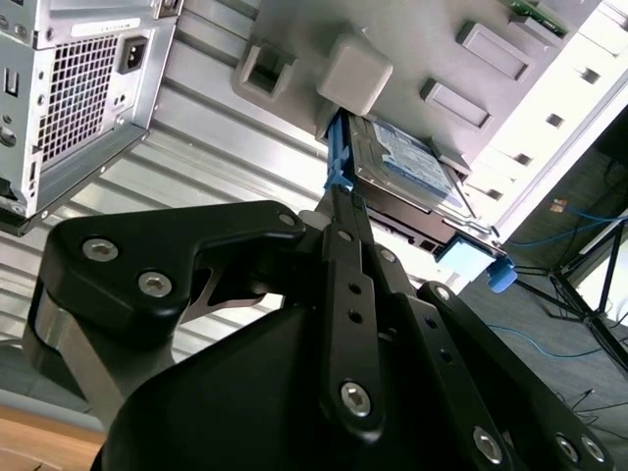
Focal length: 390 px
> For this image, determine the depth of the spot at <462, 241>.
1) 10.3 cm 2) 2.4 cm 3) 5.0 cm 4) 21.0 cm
4
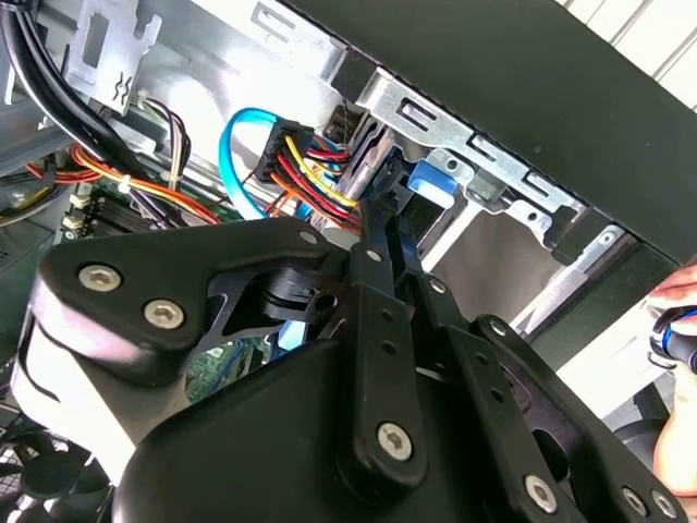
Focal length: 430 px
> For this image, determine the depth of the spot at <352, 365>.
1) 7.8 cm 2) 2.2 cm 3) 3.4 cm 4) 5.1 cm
1
